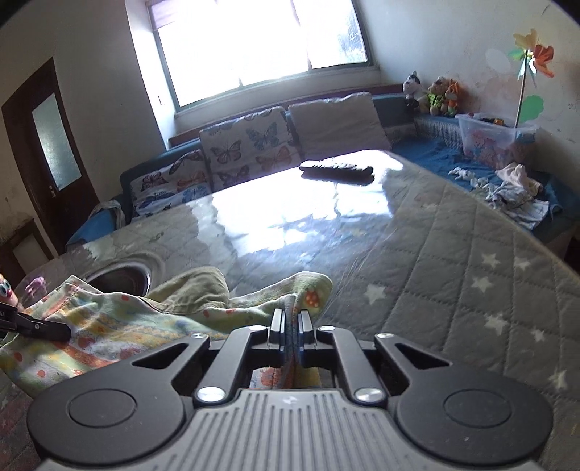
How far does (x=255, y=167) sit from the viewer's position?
167.9 cm

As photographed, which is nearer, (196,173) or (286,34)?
(196,173)

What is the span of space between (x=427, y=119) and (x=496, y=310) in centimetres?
183.7

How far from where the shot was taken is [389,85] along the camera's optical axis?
75.64 inches

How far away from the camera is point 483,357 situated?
0.466 feet

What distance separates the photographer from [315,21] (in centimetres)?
199.3

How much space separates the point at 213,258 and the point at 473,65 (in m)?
1.810

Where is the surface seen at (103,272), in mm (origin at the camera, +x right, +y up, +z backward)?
(-347, -42, -411)

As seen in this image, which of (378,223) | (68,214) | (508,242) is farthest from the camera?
(68,214)

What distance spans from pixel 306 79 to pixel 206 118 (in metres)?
1.027

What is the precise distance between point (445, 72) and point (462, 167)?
87.9cm

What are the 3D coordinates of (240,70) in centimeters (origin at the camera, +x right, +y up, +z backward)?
(-49.1, 176.7, -220.0)

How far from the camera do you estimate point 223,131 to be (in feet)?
5.362

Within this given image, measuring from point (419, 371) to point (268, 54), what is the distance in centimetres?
287.6

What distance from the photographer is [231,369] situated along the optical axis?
66 mm

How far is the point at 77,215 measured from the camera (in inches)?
81.02

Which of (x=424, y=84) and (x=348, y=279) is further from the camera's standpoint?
(x=424, y=84)

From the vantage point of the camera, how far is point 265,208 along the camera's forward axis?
0.444 metres

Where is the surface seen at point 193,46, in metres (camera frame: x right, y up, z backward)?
(-0.960, 2.027, -1.980)

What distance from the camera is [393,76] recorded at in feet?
6.573

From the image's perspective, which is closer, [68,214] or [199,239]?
[199,239]

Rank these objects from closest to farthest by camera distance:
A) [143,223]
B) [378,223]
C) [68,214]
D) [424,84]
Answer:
[378,223], [143,223], [424,84], [68,214]

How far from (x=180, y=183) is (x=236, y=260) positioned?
1.592 m
